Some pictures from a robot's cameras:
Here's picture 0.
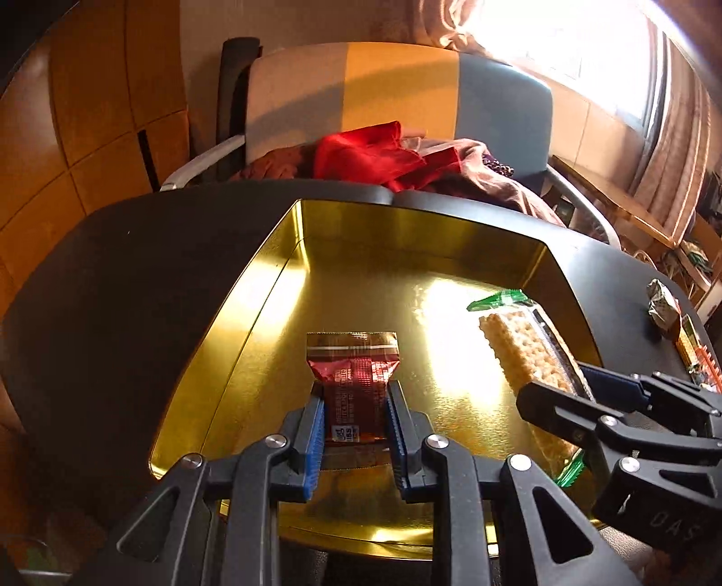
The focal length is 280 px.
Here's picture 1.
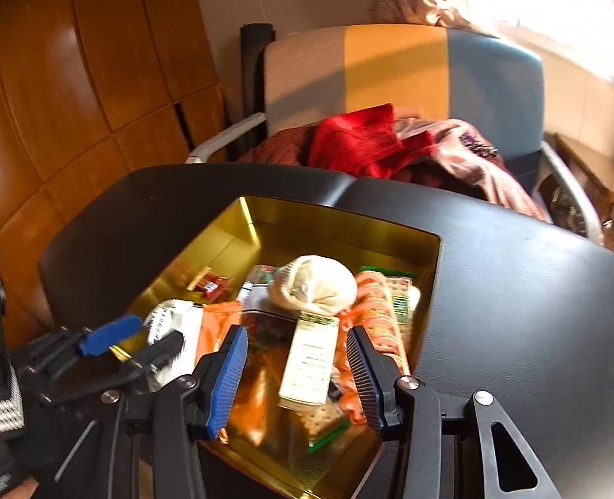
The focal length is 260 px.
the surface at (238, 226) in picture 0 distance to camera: 34.6 cm
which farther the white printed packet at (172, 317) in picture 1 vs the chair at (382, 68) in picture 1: the chair
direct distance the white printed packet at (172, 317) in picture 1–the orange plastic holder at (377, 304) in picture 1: 16.4 cm
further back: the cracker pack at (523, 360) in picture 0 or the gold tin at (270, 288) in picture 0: the gold tin
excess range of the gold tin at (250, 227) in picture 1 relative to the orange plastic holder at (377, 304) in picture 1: 18.9 cm
